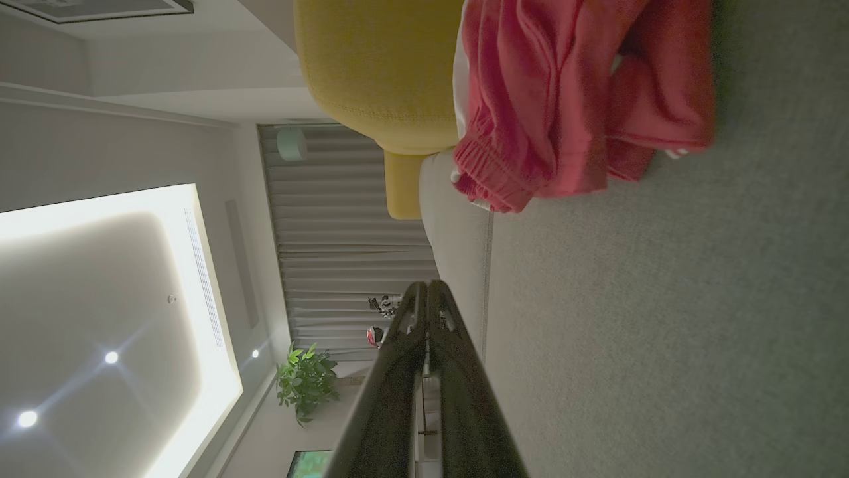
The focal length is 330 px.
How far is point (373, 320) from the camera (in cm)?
431.9
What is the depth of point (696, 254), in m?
0.132
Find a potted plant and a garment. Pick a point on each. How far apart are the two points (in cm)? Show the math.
Potted plant: at (305, 374), depth ≈ 358.5 cm
Garment: at (570, 123), depth ≈ 14.1 cm
Difference in the image plane ≈ 186.8 cm
Depth difference = 358.5 − 14.1 = 344.4 cm
Distance = √(difference in the image plane² + depth difference²) = √(186.8² + 344.4²) = 391.8 cm
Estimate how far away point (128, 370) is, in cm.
214.4
